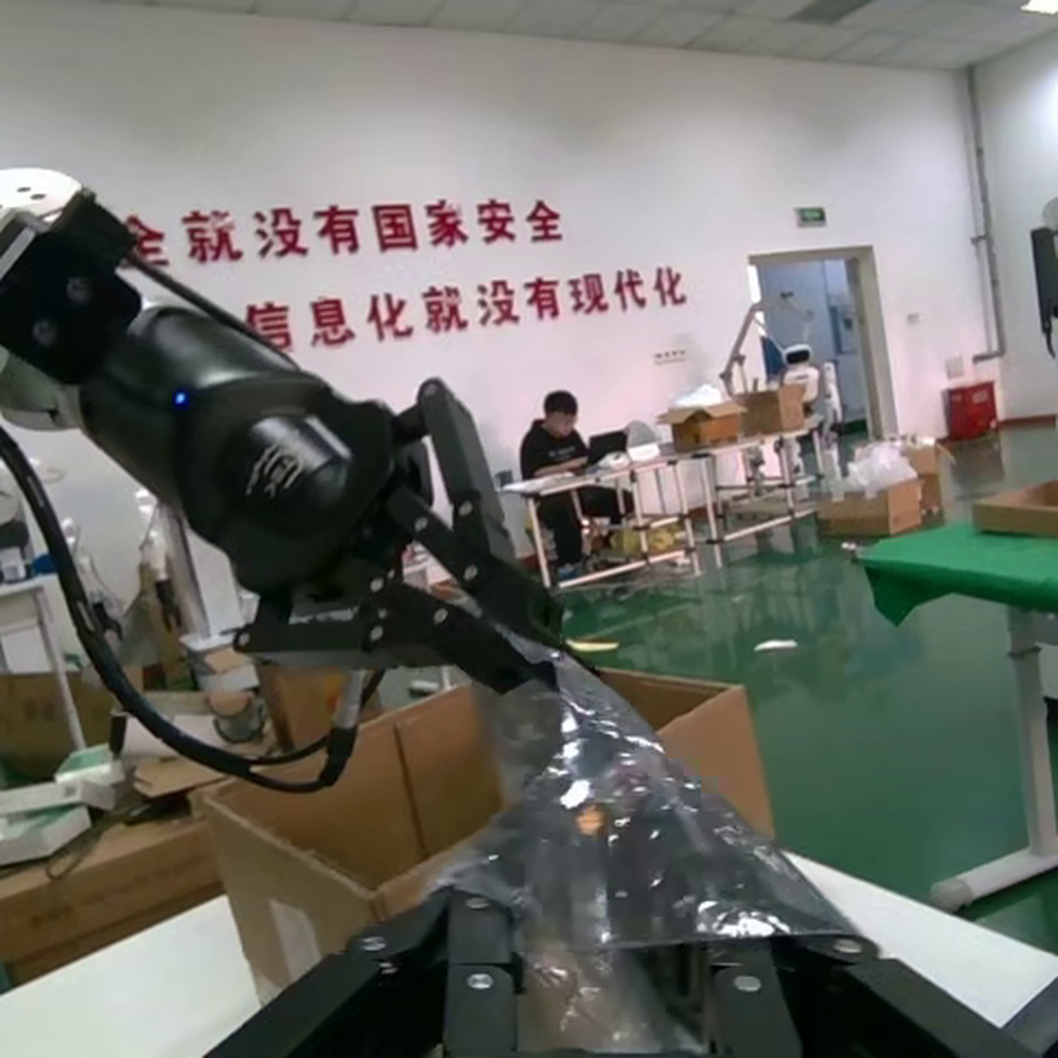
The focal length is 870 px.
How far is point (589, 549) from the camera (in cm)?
510.4
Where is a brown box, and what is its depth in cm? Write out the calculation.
Position in the image: (697, 428)
Endpoints: (672, 431), (742, 421)
Apparent span = sqrt((742 - 672)^2 + (431 - 421)^2) = 71 px
True span: about 40.6 cm
Depth = focal length * true span / apparent span = 870 * 40.6 / 71 = 497.5 cm
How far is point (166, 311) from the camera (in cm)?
31.7
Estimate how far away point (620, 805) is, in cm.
15.7
